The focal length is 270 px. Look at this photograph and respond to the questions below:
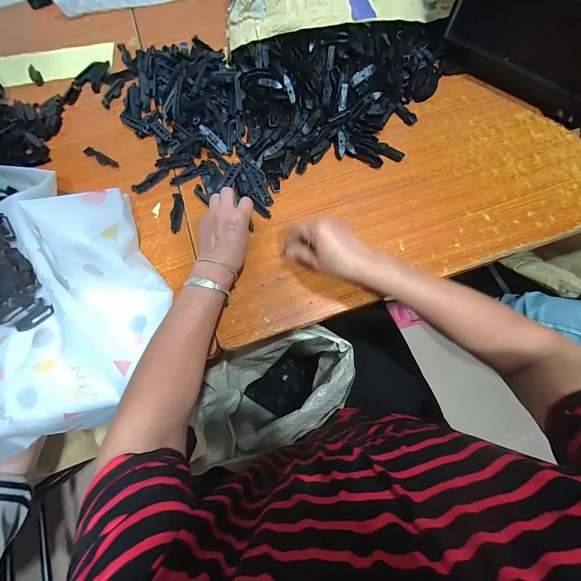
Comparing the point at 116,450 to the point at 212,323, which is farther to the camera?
the point at 212,323

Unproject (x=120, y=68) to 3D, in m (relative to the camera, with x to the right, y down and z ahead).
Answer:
(-0.372, -0.486, 0.577)

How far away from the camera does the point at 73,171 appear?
518 mm

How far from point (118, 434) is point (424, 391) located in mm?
485

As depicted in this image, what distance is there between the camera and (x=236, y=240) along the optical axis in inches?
15.36

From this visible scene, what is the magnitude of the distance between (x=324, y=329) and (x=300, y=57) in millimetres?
518

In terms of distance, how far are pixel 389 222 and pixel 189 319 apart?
0.356 meters

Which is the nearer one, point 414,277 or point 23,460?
point 414,277

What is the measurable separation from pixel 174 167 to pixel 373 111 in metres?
0.382

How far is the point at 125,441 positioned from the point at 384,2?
799mm

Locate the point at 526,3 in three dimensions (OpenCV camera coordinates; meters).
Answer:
(0.365, -0.445, 0.402)

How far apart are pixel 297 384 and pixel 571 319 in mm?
620

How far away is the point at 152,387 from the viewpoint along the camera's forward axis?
291 mm

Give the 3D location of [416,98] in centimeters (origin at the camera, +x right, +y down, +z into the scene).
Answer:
(24.8, -38.0, 51.9)

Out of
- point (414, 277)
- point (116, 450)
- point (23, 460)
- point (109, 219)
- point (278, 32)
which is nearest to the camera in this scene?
point (116, 450)

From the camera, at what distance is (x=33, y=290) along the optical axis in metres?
0.436

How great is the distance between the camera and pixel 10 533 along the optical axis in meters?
0.543

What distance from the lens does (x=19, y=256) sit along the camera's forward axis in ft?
1.408

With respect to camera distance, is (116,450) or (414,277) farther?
(414,277)

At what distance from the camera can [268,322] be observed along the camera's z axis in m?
0.427

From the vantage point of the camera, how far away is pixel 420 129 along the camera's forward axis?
0.508 metres

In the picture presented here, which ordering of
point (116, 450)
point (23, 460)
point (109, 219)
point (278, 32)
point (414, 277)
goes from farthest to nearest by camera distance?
point (23, 460) > point (278, 32) > point (109, 219) > point (414, 277) > point (116, 450)

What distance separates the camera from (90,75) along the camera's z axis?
562 mm
